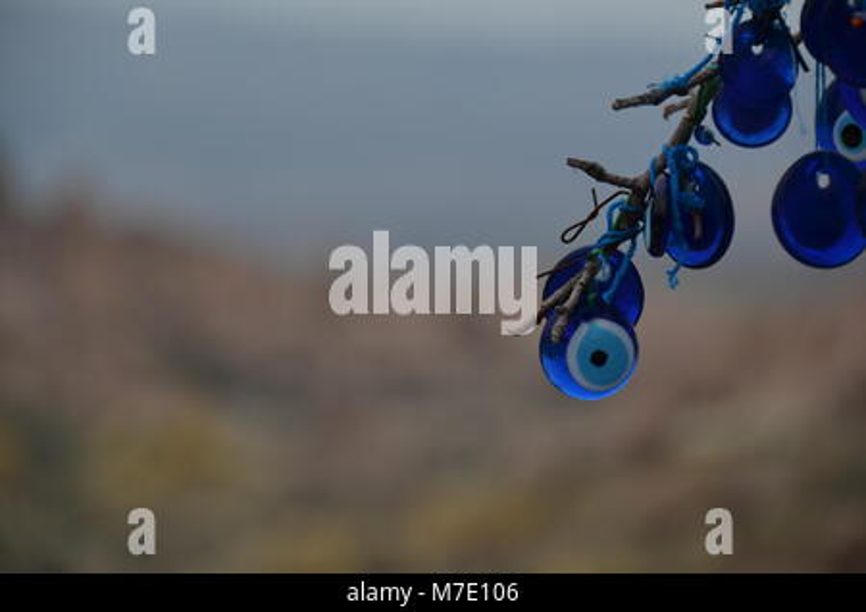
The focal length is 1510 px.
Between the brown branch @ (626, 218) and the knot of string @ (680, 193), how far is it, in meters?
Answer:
0.031 m
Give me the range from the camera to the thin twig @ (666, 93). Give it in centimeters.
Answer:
76.6 cm
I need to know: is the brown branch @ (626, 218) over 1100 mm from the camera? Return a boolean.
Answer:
false
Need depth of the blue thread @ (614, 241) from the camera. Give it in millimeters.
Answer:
770 mm
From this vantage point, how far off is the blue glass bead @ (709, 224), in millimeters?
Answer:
772 mm
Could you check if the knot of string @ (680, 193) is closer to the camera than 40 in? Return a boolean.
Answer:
true
